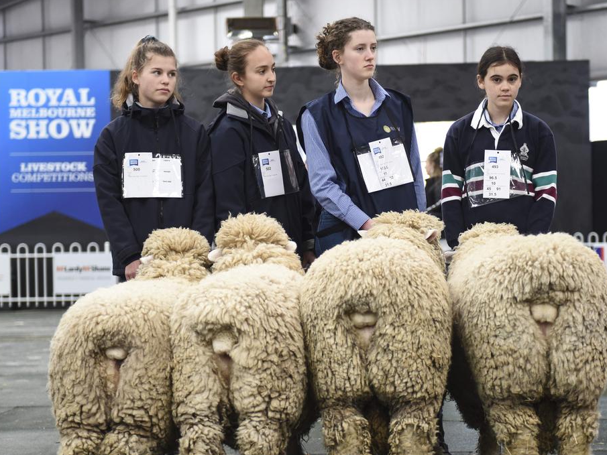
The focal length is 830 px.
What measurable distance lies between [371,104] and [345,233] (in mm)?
610

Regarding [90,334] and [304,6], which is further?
[304,6]

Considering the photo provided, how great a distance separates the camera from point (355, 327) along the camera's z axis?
108 inches

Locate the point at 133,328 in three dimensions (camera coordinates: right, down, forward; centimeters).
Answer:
(-55, 33, 273)

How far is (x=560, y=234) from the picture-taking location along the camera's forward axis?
283cm

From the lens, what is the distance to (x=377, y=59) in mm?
21174

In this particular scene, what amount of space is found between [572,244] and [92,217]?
37.5ft

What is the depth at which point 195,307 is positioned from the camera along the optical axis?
2.72 meters

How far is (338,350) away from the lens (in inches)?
107

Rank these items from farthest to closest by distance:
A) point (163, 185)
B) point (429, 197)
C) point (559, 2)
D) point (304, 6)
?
point (304, 6)
point (559, 2)
point (429, 197)
point (163, 185)

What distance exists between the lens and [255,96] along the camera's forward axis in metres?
3.83

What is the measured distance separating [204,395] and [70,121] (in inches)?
444

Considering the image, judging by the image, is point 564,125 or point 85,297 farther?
point 564,125

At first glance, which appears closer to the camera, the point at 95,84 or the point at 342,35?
the point at 342,35

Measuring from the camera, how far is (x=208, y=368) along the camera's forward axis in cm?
271

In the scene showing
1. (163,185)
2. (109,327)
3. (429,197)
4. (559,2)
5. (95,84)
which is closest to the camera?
(109,327)

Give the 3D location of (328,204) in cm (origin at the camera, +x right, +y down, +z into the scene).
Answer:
(11, -10, 358)

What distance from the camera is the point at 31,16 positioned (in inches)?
968

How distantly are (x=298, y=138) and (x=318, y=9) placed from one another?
56.6 ft

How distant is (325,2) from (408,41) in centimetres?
233

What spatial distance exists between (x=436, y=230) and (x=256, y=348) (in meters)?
0.97

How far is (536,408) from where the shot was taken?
2.82 m

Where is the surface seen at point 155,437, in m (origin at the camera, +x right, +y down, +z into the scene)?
(-0.49, 0.69, 2.76)
